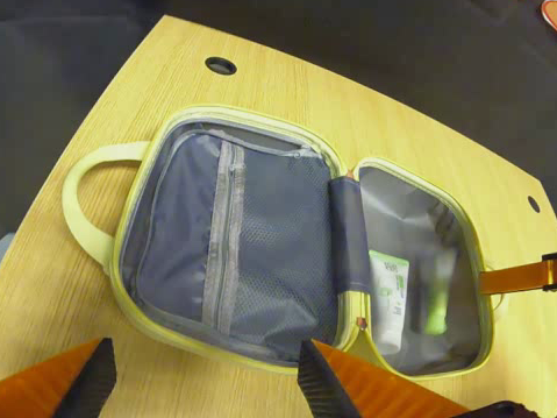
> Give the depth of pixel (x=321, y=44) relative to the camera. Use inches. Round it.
It's 28 in away.
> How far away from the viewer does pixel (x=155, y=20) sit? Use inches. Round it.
That's 25 in.
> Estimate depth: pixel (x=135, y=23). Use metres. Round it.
It's roughly 0.64 m from the lens.
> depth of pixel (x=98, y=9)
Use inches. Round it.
Roughly 23 in.
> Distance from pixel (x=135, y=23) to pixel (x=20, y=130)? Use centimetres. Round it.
Roughly 42 cm.
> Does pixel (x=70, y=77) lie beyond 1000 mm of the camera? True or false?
False.
